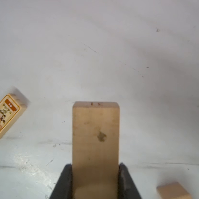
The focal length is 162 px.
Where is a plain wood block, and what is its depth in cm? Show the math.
Pixel: (95, 134)
Opposite edges: (71, 167), (118, 167)
Apparent size = 118 - 71 = 47 px
Real size: about 2.4 cm
Distance from the camera = focal length * real size / apparent size = 162 * 2.4 / 47 = 8.3 cm
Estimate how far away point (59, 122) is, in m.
0.221
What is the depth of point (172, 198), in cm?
17.2
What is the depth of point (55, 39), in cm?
23.9
